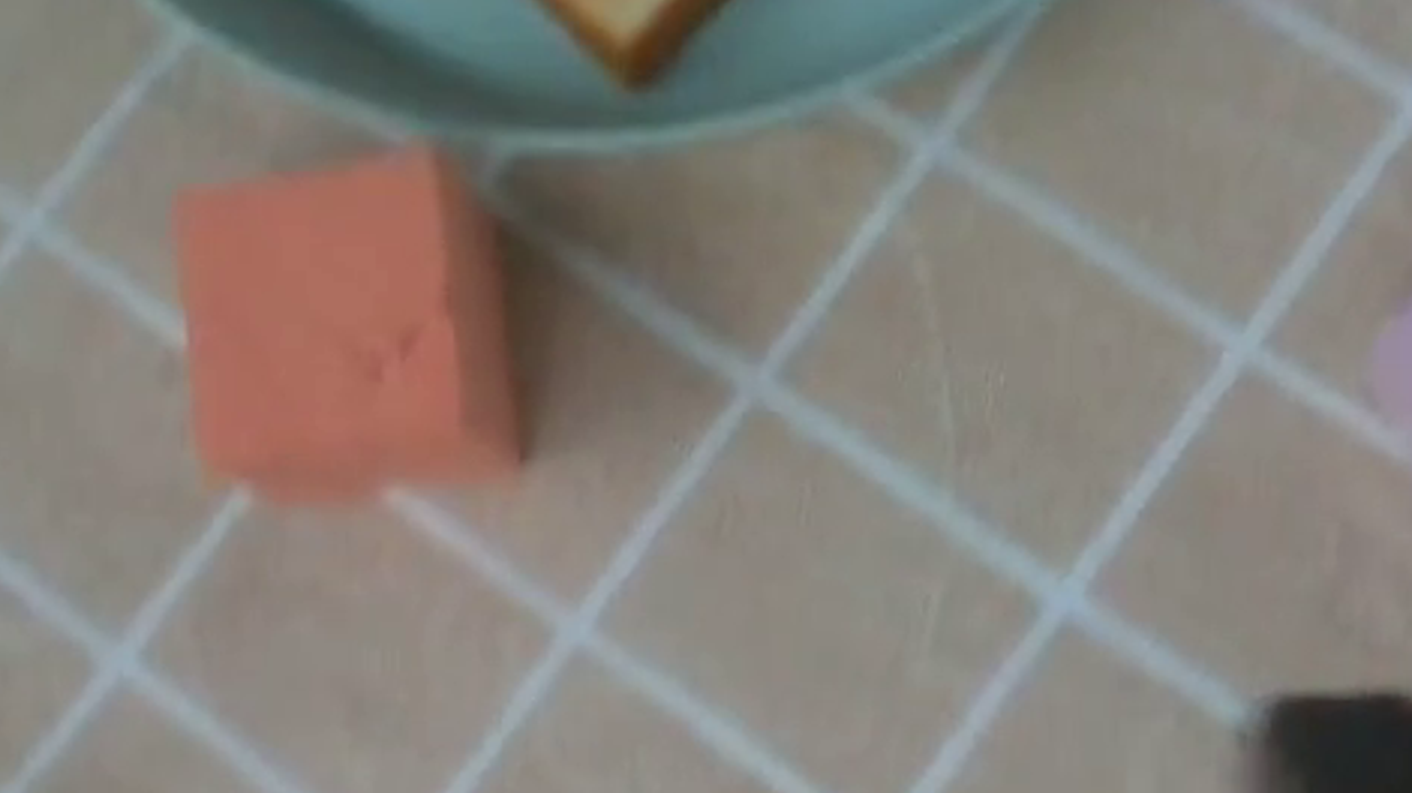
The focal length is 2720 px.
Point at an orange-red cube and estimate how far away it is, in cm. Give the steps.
Pixel: (328, 259)
Edge pixels: (188, 347), (504, 310)
Size in pixels = √((504 − 188)² + (347 − 310)²) = 318 px
True size ≈ 4.0 cm
Distance = focal length × true size ÷ size in pixels = 2720 × 4.0 ÷ 318 = 34.2 cm
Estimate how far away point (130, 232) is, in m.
0.377
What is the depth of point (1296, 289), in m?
0.348
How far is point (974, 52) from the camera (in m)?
0.363
